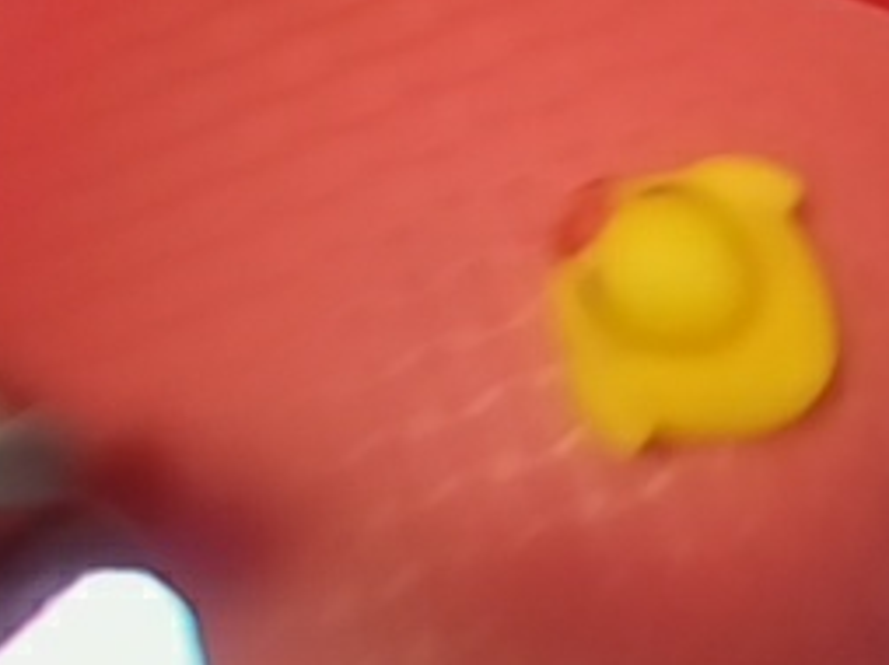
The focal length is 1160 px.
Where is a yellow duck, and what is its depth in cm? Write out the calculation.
Location: (694, 316)
Endpoints: (659, 175), (725, 437)
Size in pixels = sqrt((725 - 659)^2 + (437 - 175)^2) = 270 px
Real size ≈ 3.2 cm
Distance = focal length * real size / size in pixels = 1160 * 3.2 / 270 = 13.7 cm
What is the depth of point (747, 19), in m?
0.158
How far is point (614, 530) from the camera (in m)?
0.140
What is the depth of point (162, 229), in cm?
15.9
